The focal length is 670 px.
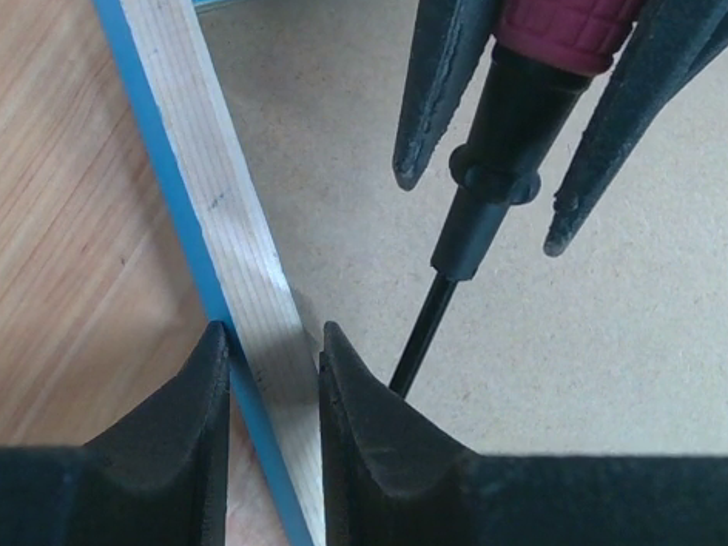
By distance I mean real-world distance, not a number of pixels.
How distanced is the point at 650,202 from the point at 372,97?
9.7 cm

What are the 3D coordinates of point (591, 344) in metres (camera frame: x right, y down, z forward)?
(0.063, 0.020, 0.197)

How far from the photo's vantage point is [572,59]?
0.327ft

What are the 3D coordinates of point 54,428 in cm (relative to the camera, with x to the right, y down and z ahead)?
(-6.6, 3.3, 13.7)

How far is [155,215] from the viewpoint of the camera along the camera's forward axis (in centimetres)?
14.5

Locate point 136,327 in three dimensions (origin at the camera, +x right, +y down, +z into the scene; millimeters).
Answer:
(-51, 12, 144)

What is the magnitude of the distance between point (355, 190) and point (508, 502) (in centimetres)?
12.3

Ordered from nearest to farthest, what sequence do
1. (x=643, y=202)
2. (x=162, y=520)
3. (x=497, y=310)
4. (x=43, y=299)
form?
1. (x=162, y=520)
2. (x=43, y=299)
3. (x=497, y=310)
4. (x=643, y=202)

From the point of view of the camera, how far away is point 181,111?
0.129 metres

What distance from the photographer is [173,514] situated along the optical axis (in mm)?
69

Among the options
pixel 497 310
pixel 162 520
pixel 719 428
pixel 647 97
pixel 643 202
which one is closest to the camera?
pixel 162 520

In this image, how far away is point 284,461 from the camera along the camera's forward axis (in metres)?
0.145

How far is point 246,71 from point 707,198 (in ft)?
0.507

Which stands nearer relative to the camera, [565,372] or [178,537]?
[178,537]

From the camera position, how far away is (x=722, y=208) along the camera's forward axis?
22.4cm

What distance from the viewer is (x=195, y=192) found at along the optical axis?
0.430 feet

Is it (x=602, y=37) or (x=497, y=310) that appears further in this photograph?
(x=497, y=310)

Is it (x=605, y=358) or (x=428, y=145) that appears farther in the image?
(x=605, y=358)

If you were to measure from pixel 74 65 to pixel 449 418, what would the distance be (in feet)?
0.405

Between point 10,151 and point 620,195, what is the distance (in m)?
0.163

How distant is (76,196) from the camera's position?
0.448ft

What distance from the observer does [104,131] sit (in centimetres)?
13.9

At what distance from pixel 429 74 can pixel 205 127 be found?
0.178ft
